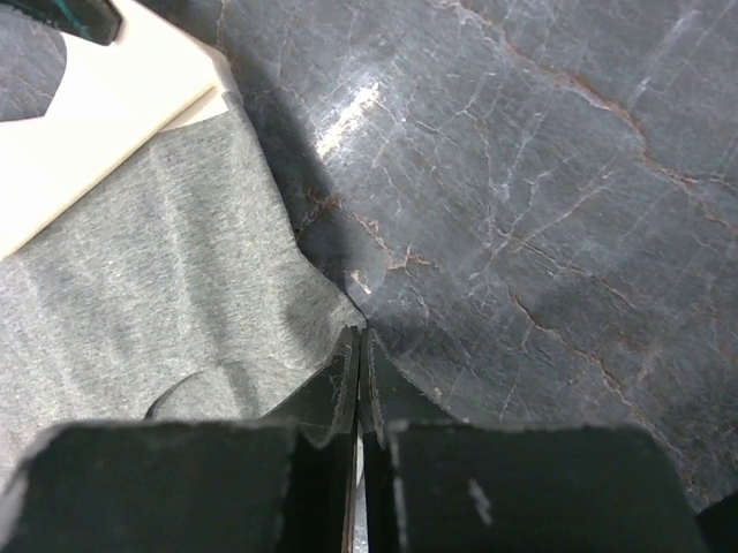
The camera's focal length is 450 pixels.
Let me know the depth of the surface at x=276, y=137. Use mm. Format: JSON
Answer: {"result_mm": 146}
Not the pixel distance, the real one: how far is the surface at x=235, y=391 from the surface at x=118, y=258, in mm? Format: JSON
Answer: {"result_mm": 72}
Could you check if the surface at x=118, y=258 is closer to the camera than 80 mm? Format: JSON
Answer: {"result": false}
